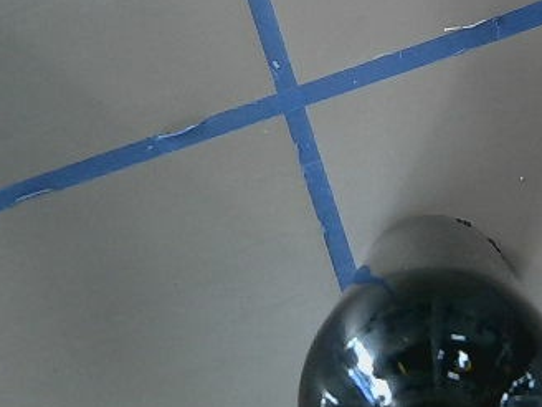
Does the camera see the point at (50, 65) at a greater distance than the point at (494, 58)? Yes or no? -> Yes
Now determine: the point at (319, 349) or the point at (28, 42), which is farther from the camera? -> Out of the point at (319, 349) and the point at (28, 42), the one further from the camera is the point at (28, 42).
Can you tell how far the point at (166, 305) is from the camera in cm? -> The image puts the point at (166, 305) at a depth of 37.5 cm.
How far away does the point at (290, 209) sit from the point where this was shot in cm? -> Relative to the camera, the point at (290, 209) sits at a depth of 35.5 cm.
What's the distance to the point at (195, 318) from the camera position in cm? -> The range from the camera to the point at (195, 318) is 37.2 cm.
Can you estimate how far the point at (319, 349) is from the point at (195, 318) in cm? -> Going straight from the point at (195, 318) to the point at (319, 349) covers 18.1 cm.
